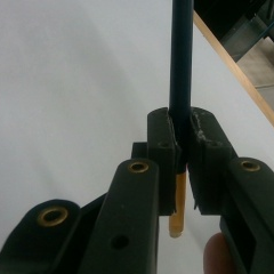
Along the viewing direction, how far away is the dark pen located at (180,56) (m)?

Roughly 0.097 meters from the viewpoint.

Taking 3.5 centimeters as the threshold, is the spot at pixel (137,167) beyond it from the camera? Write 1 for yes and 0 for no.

1

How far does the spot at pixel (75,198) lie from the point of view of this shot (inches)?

6.5 inches or so.

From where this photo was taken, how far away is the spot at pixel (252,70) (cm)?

Depth: 249.3 centimeters.

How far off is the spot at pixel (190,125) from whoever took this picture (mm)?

Approximately 101 millimeters.

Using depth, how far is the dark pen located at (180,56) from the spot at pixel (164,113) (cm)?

Estimated: 2.4 centimeters.

